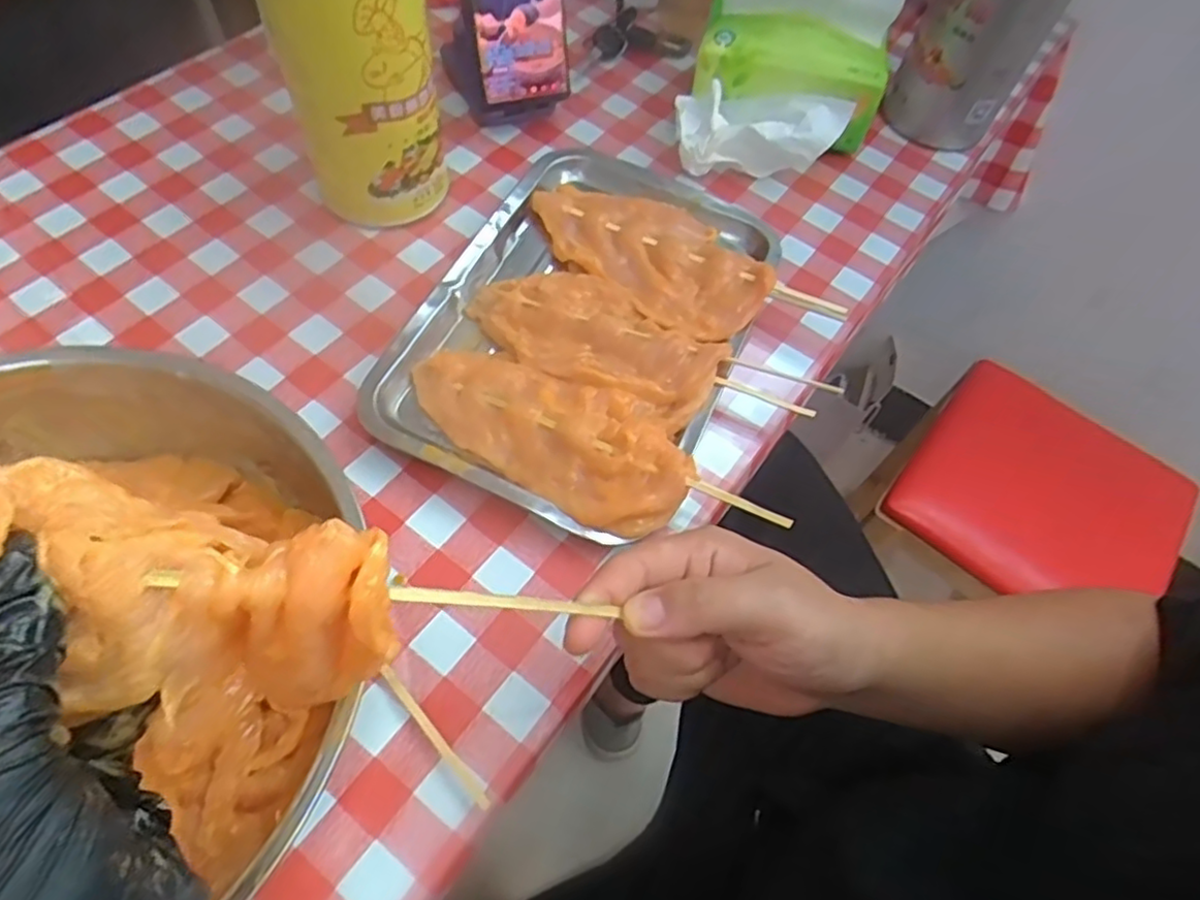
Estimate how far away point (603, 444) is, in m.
0.407
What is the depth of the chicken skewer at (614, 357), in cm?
45.8
